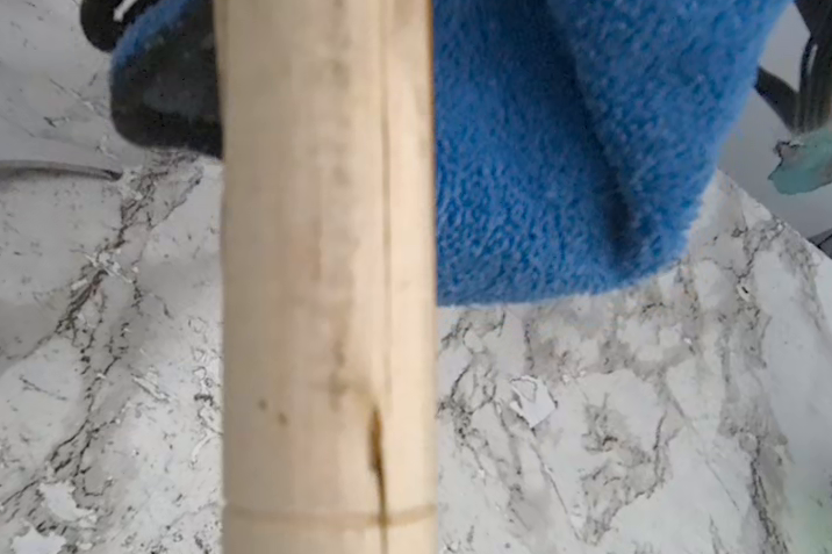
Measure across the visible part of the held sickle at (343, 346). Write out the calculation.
True span ≈ 1.9 cm
Edge pixels: (224, 348), (437, 346)
Span in pixels = sqrt((437 - 224)^2 + (348 - 346)^2) = 213 px
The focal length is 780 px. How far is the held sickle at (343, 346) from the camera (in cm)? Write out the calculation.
Distance = focal length * true span / span in pixels = 780 * 1.9 / 213 = 7.0 cm
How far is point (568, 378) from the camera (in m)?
0.331
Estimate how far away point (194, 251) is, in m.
0.285
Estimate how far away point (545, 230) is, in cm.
12.0
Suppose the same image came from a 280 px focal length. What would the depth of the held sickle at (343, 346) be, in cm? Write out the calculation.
Distance = focal length * true span / span in pixels = 280 * 1.9 / 213 = 2.5 cm
